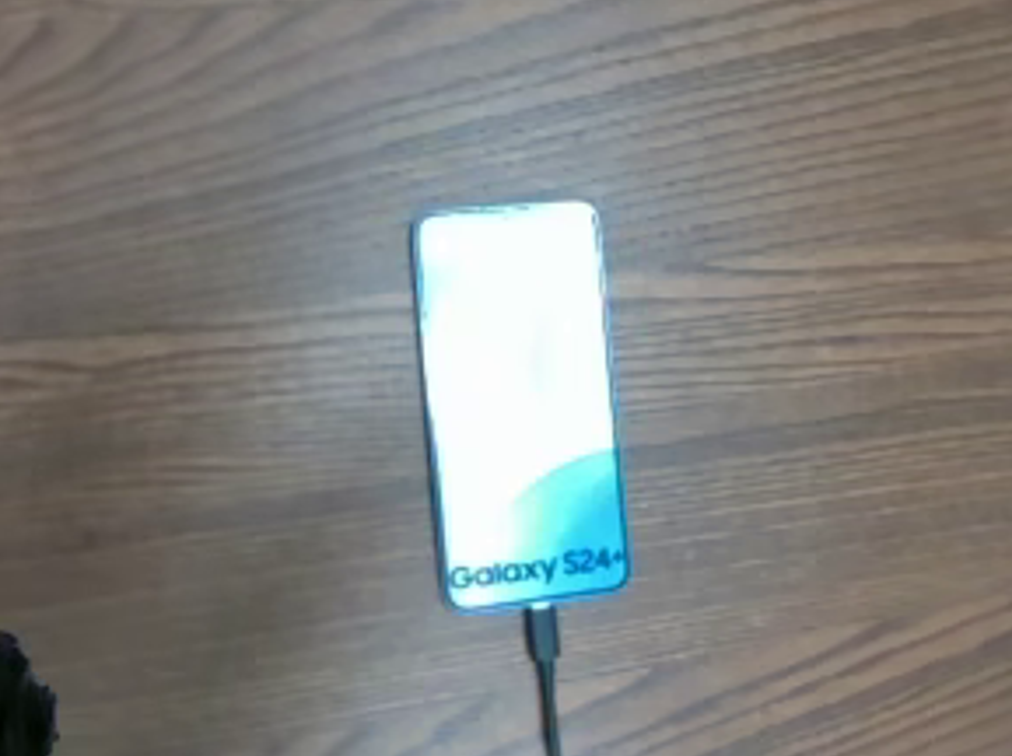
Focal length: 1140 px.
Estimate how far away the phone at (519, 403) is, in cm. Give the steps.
Physical size ~ 15.5 cm
Edges: (503, 209), (536, 599)
Apparent size = sqrt((536 - 503)**2 + (599 - 209)**2) = 391 px
Depth = focal length * physical size / apparent size = 1140 * 15.5 / 391 = 45.2 cm
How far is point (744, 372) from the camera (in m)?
0.48
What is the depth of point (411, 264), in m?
0.45
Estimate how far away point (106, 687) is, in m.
0.42
